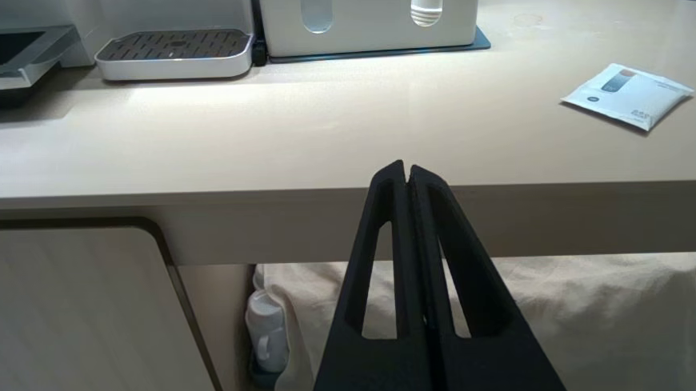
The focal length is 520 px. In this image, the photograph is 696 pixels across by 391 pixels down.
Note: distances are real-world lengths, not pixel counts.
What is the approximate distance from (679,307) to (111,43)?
877 millimetres

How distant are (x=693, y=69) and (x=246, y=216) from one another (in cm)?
57.4

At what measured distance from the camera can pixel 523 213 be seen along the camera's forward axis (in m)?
0.488

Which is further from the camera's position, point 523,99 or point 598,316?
point 598,316

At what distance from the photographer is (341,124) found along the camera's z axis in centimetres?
56.2

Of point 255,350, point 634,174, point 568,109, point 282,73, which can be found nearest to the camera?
point 634,174

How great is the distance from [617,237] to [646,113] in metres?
0.141

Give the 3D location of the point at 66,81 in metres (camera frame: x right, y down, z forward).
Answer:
(-0.360, -0.146, 0.673)

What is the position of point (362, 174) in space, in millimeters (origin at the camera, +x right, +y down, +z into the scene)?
(13, -19, 490)

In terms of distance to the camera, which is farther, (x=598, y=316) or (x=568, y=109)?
(x=598, y=316)

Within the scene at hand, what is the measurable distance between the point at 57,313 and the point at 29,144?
189 mm

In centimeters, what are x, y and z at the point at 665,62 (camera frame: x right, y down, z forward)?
(40.4, -16.9, 65.1)

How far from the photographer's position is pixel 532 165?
490mm

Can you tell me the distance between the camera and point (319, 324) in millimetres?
784

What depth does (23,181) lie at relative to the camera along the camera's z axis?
0.505 meters

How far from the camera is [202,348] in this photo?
0.631m

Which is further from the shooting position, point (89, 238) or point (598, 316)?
point (598, 316)

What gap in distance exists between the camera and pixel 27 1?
63.7 centimetres

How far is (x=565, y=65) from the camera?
65.2cm

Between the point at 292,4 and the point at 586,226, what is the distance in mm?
432

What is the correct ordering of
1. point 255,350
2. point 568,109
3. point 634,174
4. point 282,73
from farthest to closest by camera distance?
point 255,350 → point 282,73 → point 568,109 → point 634,174

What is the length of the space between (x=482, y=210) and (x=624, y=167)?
141 mm

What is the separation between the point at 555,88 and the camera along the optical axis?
1.994ft
